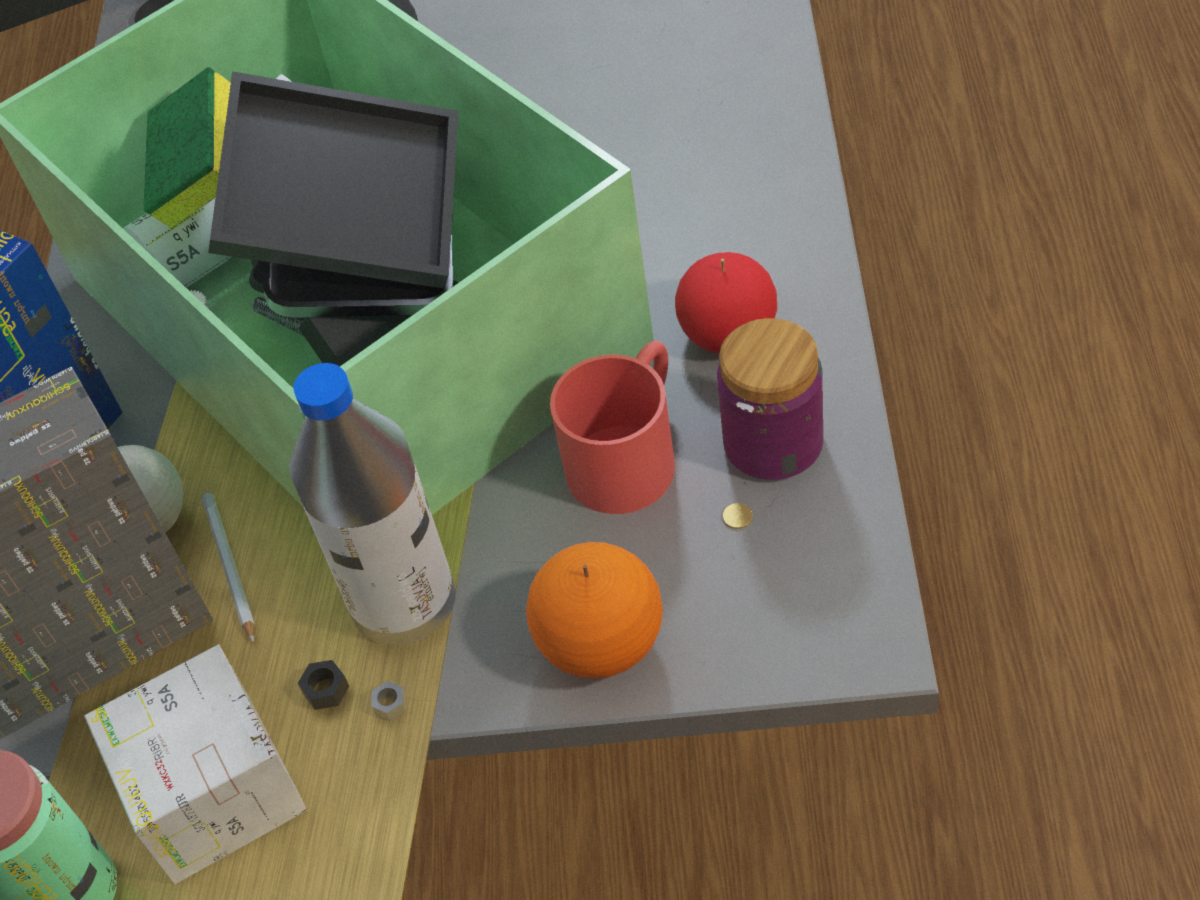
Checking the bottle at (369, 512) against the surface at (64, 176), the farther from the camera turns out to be the surface at (64, 176).
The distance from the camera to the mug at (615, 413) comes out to 115.2 centimeters.
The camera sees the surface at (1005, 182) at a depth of 229.7 centimeters.
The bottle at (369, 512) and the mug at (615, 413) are 24.0 centimeters apart.
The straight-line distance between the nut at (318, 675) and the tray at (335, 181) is 32.0 centimeters.
